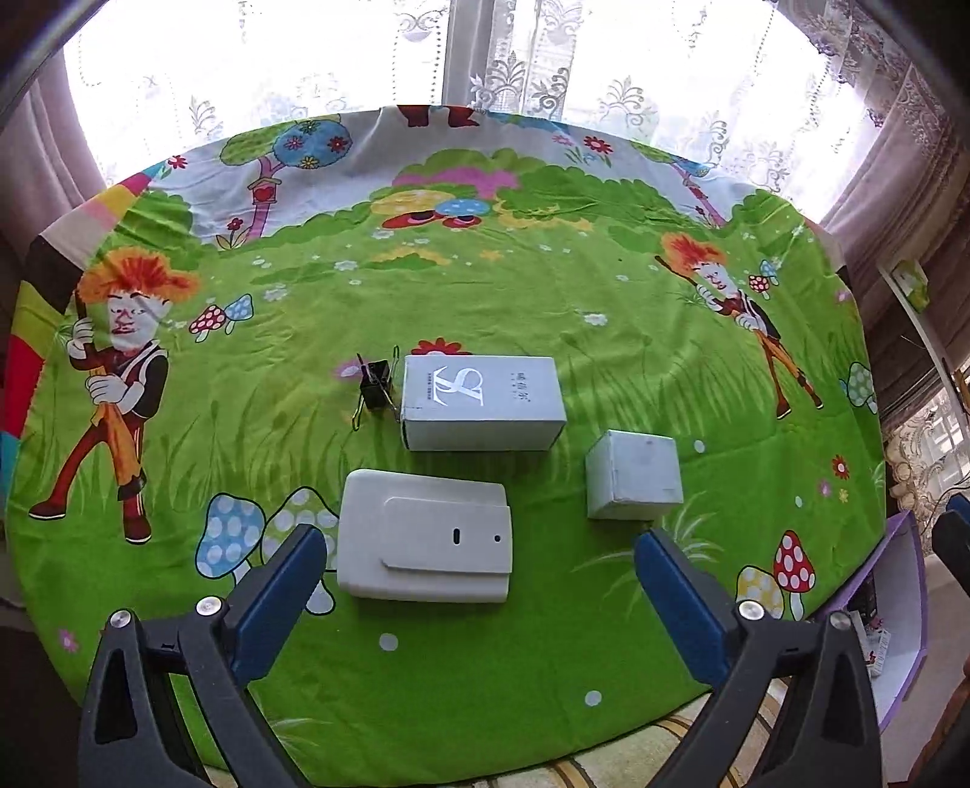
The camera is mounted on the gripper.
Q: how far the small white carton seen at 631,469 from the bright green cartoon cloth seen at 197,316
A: The distance is about 34.1cm.
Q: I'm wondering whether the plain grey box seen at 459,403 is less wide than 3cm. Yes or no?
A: no
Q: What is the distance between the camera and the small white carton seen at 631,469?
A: The small white carton seen at 631,469 sits about 18.0cm away.
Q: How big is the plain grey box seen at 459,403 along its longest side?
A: close to 8.2cm
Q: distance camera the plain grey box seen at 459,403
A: It's about 18.6cm away.
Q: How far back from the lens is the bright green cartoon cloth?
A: 24.2cm from the camera.
